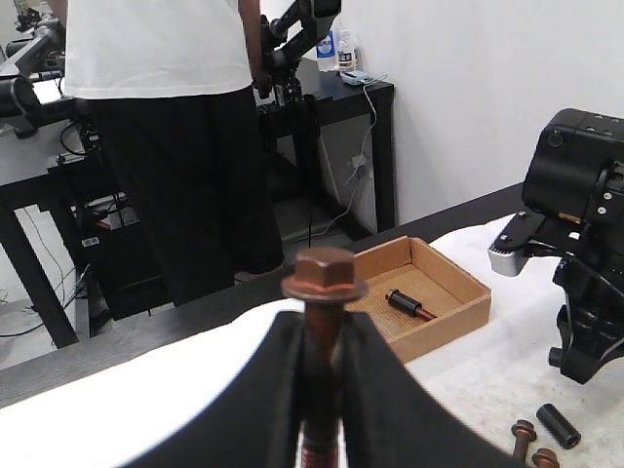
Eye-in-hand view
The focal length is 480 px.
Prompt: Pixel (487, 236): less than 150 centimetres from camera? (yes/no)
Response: yes

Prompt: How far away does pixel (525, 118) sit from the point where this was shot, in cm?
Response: about 104.4 centimetres

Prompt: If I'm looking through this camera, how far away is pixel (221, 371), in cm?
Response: about 52.8 centimetres

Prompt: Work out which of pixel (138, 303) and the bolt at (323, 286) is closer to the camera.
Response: the bolt at (323, 286)

